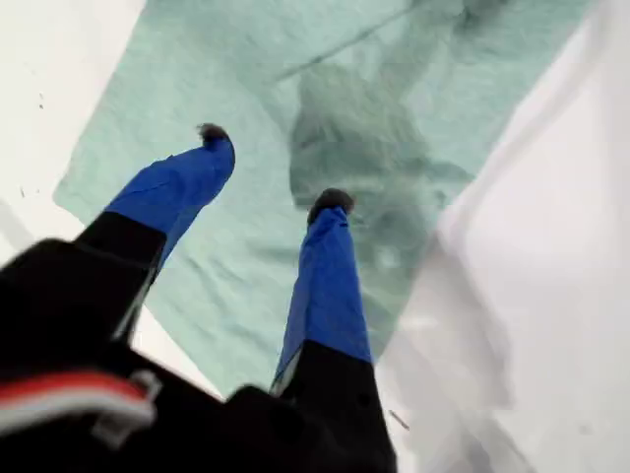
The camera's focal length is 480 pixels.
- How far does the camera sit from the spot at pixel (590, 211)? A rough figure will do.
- approx. 21 centimetres
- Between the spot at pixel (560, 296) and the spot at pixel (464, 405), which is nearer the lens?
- the spot at pixel (560, 296)
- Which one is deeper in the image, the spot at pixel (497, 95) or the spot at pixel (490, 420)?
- the spot at pixel (490, 420)
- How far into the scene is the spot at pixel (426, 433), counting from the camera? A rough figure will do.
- approx. 30 centimetres
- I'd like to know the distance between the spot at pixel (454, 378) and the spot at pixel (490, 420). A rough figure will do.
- approx. 3 centimetres
